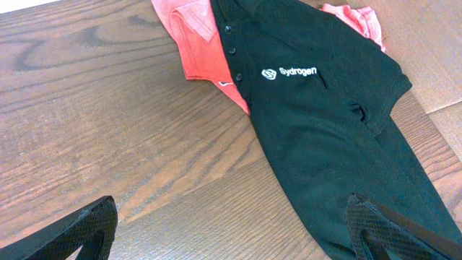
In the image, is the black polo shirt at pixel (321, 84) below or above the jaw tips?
above
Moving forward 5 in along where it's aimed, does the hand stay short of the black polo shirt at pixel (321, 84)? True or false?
true
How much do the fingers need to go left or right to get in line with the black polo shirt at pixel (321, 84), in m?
right 0.139
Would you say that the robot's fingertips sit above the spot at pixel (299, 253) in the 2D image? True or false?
true
